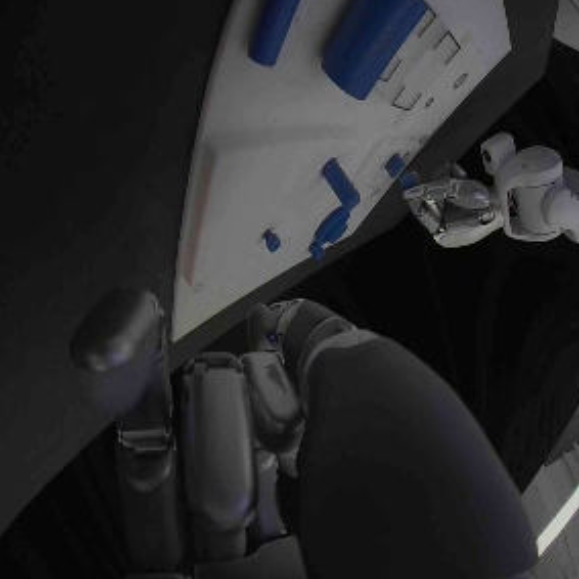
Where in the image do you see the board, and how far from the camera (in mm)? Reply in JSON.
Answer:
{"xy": [242, 146], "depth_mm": 152}

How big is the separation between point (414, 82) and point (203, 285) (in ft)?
0.742

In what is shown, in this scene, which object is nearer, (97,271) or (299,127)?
(97,271)

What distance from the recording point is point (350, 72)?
0.425 feet

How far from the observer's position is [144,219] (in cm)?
15.2

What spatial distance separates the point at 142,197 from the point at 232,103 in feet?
0.197

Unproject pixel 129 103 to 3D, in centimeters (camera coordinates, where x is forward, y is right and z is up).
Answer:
(9.8, -6.5, 6.3)

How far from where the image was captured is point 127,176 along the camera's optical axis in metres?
0.123

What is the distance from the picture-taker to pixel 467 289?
772 mm

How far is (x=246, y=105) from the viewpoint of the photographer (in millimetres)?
142

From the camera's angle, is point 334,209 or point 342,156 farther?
point 334,209

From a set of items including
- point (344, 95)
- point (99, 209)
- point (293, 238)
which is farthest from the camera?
point (293, 238)

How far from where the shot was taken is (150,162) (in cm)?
12.9

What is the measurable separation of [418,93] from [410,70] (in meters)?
0.036

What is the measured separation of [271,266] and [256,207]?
0.144 metres

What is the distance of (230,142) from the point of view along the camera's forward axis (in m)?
0.149

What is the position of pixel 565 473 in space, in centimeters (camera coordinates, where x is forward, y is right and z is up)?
(137.8, 243.4, -117.5)

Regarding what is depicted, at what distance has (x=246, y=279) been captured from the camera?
12.80 inches
